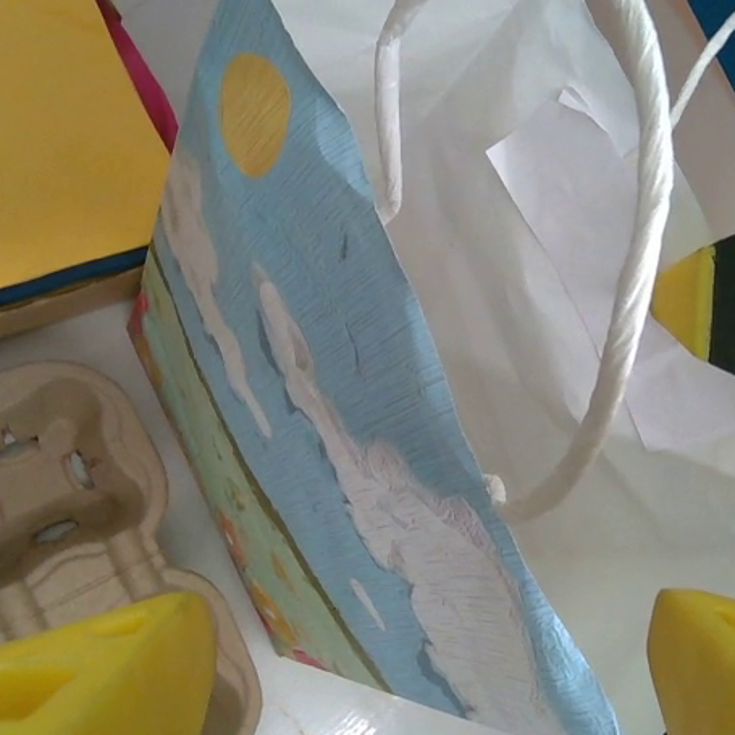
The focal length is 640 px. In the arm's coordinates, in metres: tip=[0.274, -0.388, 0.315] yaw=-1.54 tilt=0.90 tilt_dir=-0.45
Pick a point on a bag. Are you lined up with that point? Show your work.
Bag: at (293, 356)
Going straight down, the gripper lands at: (170, 607)
Offset right in the picture ≈ 0.001 m
Offset up in the picture ≈ 0.070 m
Picture right, in the arm's axes = (cos(yaw), sin(yaw)) = (cos(-1.54), sin(-1.54)) = (0.031, -1.000)
Picture up, in the arm's axes = (-sin(yaw), cos(yaw)) = (1.000, 0.031)
Move = offset right · picture right + offset up · picture up = 0.001 · (0.031, -1.000) + 0.070 · (1.000, 0.031) = (0.070, 0.001) m
Target = tip + move = (0.274, -0.388) + (0.070, 0.001) = (0.344, -0.387) m
Length of the move = √(0.070² + 0.001²) = 0.070 m
Lined up (within 0.02 m)? 0.070 ≥ 0.02, so no
